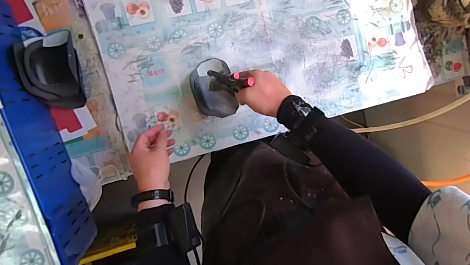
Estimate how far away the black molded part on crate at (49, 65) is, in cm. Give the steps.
Edge pixels: (48, 33), (68, 110)
True span ≈ 16.9 cm
Apparent span = sqrt((68 - 48)^2 + (110 - 33)^2) = 80 px
Focal length ≈ 280 px
Depth = focal length * true span / apparent span = 280 * 16.9 / 80 = 59.1 cm
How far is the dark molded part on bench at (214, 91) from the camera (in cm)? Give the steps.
Edge pixels: (215, 58), (215, 117)
True span ≈ 14.2 cm
Apparent span = 117 - 58 = 59 px
Depth = focal length * true span / apparent span = 280 * 14.2 / 59 = 67.4 cm
